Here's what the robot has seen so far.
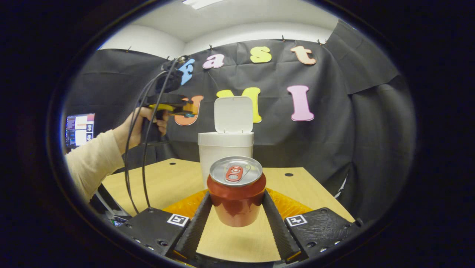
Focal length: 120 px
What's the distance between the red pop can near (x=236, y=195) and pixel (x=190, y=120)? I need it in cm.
99.2 centimeters
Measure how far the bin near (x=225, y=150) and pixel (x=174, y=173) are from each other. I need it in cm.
51.6 centimeters
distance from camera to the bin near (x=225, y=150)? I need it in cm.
39.7 centimeters
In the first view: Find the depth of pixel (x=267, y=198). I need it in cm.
11.5 centimeters
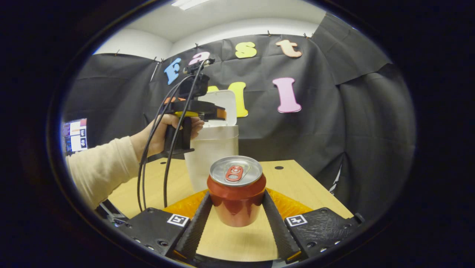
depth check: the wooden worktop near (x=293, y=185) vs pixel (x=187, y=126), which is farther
The wooden worktop near (x=293, y=185)
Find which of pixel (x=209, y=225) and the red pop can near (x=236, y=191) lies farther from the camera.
Pixel (x=209, y=225)
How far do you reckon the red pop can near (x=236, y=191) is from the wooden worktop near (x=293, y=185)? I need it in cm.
45.2 centimeters
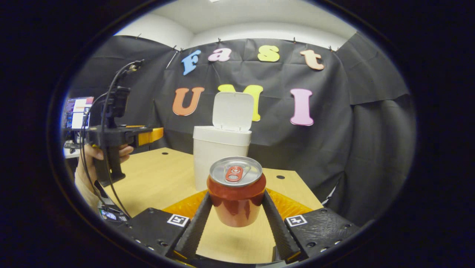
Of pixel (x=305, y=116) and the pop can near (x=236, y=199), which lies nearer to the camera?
The pop can near (x=236, y=199)
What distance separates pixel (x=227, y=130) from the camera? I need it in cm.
38.0 centimeters
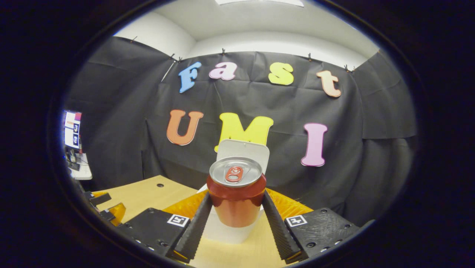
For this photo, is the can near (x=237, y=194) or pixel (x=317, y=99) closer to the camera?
The can near (x=237, y=194)
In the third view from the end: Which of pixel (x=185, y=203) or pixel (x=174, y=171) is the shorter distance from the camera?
Pixel (x=185, y=203)
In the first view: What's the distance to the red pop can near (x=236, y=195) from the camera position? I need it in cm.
9.9 centimeters
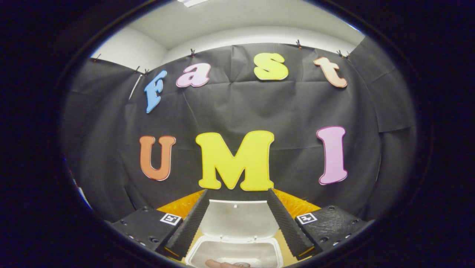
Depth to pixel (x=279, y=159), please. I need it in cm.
47.2 centimeters
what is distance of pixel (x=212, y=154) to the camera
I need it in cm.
51.7 centimeters
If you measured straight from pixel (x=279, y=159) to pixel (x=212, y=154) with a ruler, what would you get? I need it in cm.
29.2 centimeters
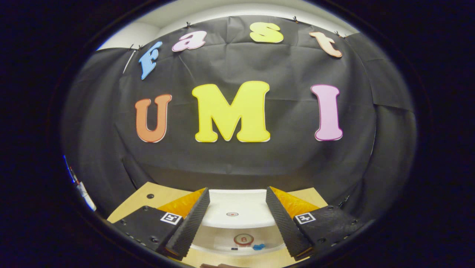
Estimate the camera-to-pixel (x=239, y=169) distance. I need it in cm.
56.0 centimeters
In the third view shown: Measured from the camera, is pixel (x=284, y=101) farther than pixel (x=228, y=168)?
Yes
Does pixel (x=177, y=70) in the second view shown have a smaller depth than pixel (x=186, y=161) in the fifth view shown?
No
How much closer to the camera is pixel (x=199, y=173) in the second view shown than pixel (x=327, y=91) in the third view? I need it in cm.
22.2 centimeters
